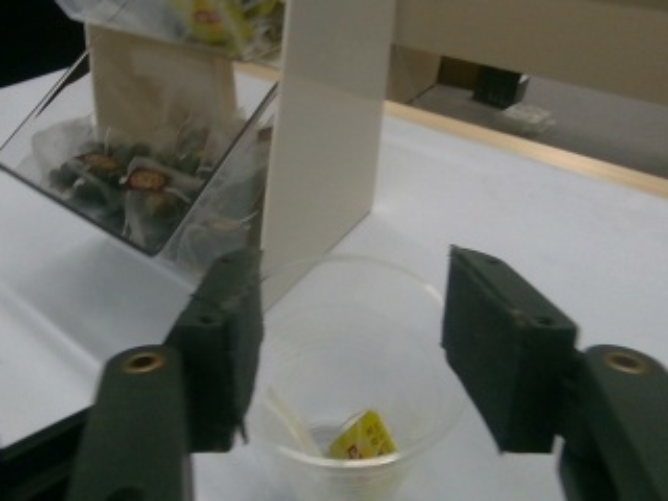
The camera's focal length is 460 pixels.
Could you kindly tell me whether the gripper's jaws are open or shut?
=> Open
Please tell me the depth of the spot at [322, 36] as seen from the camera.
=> About 19.5cm.
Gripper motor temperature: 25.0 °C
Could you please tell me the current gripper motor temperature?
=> The gripper motor temperature is 25.0 °C.
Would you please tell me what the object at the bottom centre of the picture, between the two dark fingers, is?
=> It is a clear plastic cup.
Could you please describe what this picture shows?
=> A dark two-fingered gripper is positioned around a clear plastic cup with a small yellow tag inside, on a white surface beside a stand with clear bins of small packets.
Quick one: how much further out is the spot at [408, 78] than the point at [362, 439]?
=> About 174.2cm.
